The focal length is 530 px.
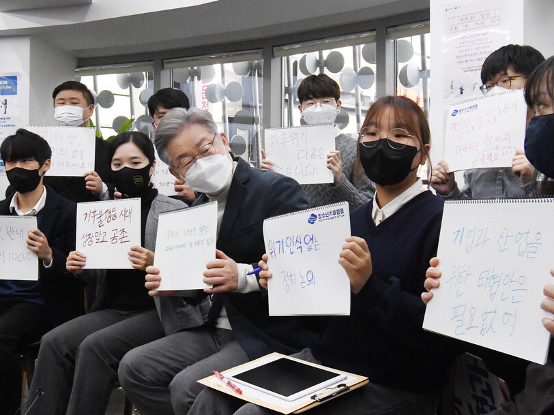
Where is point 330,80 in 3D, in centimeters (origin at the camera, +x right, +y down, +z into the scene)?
(32, -75, 310)

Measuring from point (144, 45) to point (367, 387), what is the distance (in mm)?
4900

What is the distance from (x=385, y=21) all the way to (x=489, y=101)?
8.95ft

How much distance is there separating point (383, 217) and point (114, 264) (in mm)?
1266

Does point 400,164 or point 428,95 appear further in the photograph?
point 428,95

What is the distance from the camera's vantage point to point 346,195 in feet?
8.74

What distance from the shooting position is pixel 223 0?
4.24 metres

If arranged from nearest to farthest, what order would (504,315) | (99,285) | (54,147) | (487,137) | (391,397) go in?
(504,315) → (391,397) → (487,137) → (99,285) → (54,147)

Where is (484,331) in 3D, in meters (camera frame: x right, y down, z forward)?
(0.45, 0.27, 1.14)

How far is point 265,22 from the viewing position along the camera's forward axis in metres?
4.74

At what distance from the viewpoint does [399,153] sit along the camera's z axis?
5.30ft

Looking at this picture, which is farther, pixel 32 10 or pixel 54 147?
pixel 32 10

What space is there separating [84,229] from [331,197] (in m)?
1.22

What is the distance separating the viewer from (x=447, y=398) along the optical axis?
1.58 meters

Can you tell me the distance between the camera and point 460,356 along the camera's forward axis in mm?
1537

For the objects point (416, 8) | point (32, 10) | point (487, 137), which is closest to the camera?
point (487, 137)

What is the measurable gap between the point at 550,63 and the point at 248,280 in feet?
3.91

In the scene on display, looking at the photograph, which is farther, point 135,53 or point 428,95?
point 135,53

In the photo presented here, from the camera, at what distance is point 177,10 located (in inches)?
178

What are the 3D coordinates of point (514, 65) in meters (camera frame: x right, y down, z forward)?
(0.96, -0.58, 2.12)

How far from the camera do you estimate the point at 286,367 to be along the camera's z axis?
162 centimetres

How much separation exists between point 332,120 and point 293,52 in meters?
2.21

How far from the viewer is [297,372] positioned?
1.58 metres
